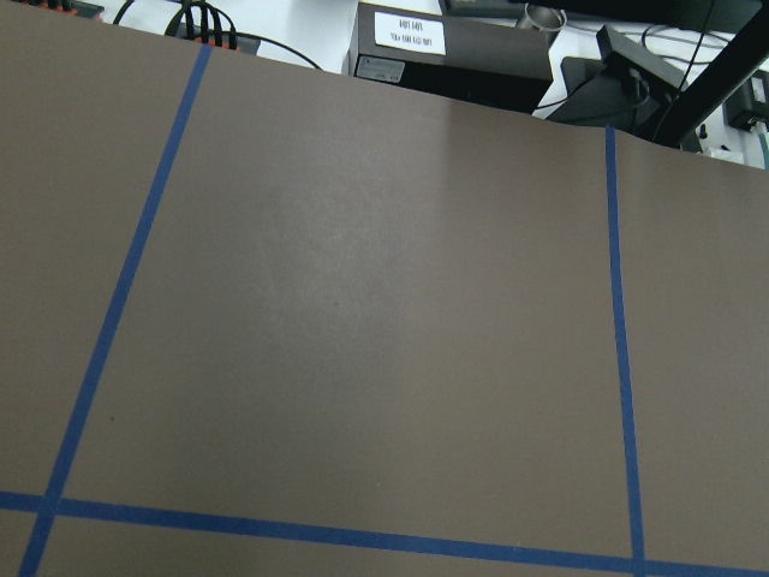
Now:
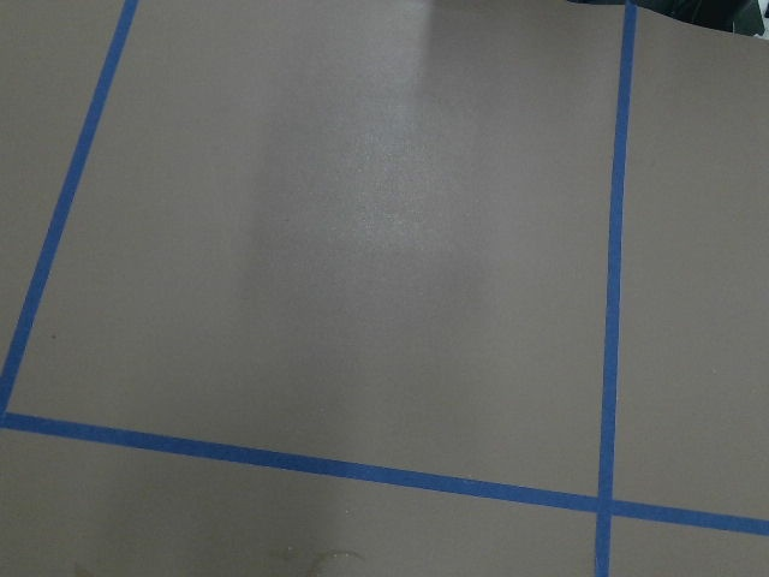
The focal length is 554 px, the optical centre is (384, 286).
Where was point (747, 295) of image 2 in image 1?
[731, 369]
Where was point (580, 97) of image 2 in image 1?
[577, 201]
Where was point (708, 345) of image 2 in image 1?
[706, 414]
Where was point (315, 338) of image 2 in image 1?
[367, 414]
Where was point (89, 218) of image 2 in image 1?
[147, 301]
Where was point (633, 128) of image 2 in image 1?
[622, 227]
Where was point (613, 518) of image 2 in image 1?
[647, 575]
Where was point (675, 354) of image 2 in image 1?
[681, 422]
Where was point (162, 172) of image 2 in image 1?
[217, 259]
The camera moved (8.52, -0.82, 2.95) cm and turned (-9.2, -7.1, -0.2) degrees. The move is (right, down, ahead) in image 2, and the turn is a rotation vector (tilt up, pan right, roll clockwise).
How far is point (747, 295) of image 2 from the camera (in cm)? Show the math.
Match in image 1: (731, 369)
Lens distortion: small
With the camera's turn undone = (731, 369) rotated by (9.2, 7.1, 0.2) degrees = (830, 284)
Parallax in x = 830 − 747 = 83 px
Pixels from centre = 830 − 384 = 446 px
Depth = (focal length × move right − pixels from centre × move ahead) / parallax = (554 × 8.52 − 446 × 2.95) / 83 = (4720.08 − 1315.7) / 83 = 3404.38 / 83 = 41.0 cm
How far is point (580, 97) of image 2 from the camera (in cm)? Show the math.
Match in image 1: (577, 201)
Lens distortion: small
With the camera's turn undone = (577, 201) rotated by (9.2, 7.1, 0.2) degrees = (668, 100)
Parallax in x = 668 − 580 = 88 px
Pixels from centre = 668 − 384 = 284 px
Depth = (focal length × move right − pixels from centre × move ahead) / parallax = (554 × 8.52 − 284 × 2.95) / 88 = (4720.08 − 837.8) / 88 = 3882.28 / 88 = 44.1 cm
